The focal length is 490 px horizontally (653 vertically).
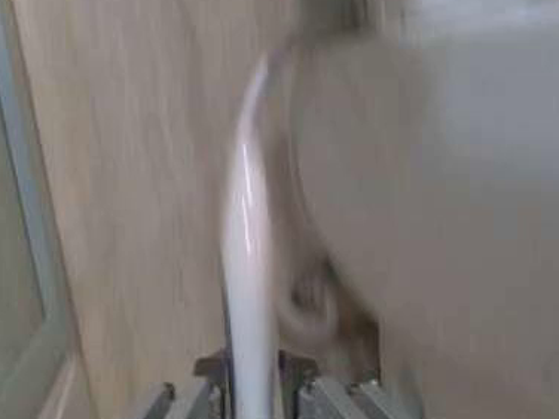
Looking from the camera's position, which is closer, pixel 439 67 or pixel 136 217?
pixel 439 67

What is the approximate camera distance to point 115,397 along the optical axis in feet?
2.100

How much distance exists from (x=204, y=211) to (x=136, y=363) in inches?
7.20

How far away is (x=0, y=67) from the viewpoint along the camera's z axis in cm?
55.5

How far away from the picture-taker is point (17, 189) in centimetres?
56.0

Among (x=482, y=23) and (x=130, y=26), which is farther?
(x=130, y=26)

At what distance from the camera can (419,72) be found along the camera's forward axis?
0.964 ft

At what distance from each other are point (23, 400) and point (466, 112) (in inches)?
17.59

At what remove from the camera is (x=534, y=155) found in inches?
9.40

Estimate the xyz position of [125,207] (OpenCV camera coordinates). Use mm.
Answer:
(-209, -2, 630)

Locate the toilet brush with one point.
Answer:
(247, 260)

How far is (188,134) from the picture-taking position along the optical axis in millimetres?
635

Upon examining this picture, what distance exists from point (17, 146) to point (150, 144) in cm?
16.4

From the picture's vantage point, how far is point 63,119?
0.614 meters

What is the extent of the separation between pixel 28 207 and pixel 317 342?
399 millimetres

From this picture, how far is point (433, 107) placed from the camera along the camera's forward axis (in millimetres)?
290

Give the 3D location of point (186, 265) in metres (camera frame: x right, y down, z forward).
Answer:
(-0.129, 0.057, 0.644)

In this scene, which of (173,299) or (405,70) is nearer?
(405,70)
